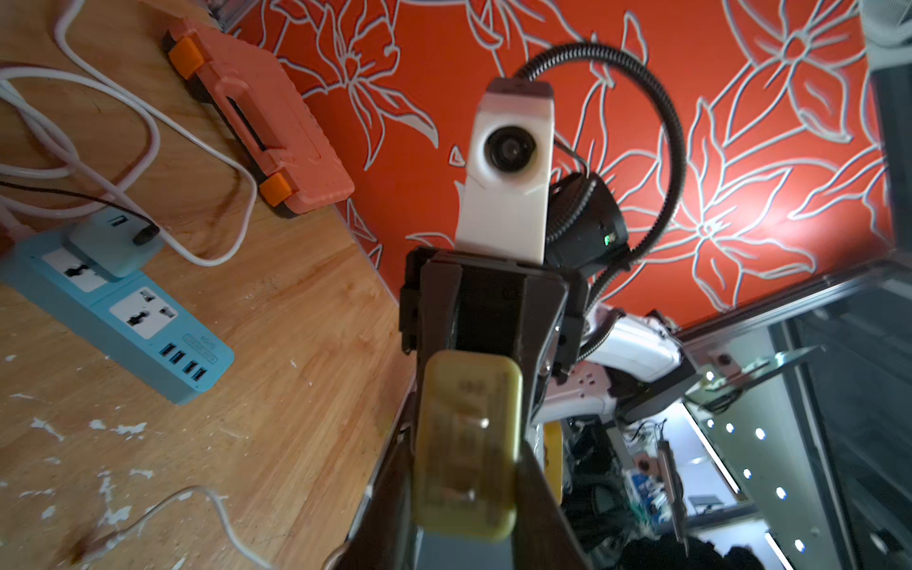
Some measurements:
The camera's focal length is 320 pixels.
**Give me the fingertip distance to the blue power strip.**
roughly 31.5 centimeters

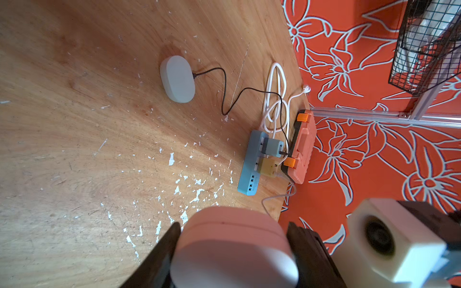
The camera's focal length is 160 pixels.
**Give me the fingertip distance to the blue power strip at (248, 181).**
roughly 31.6 centimeters

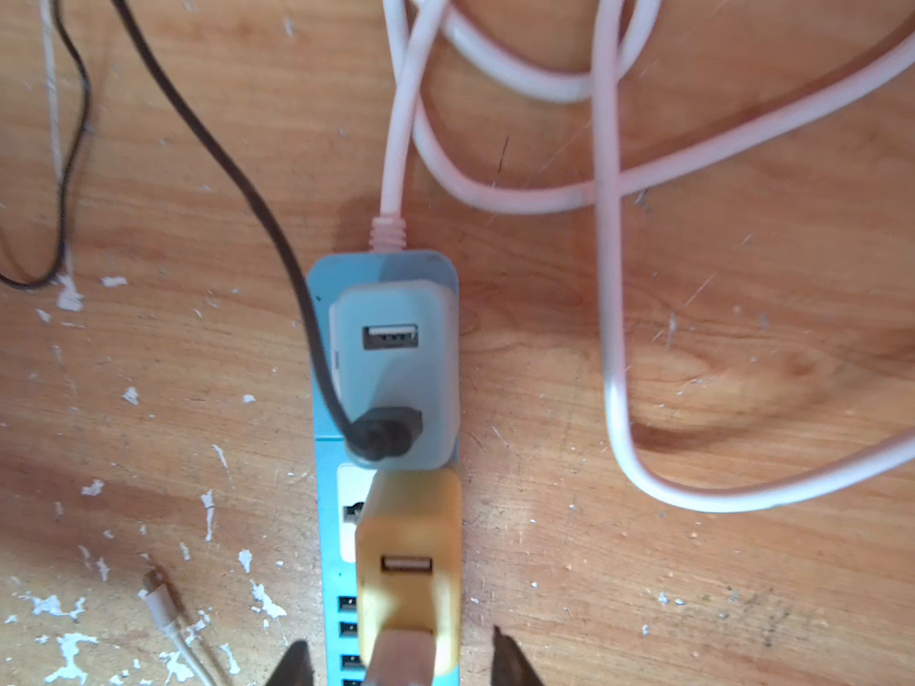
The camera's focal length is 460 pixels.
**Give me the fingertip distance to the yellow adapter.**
roughly 2.5 centimeters

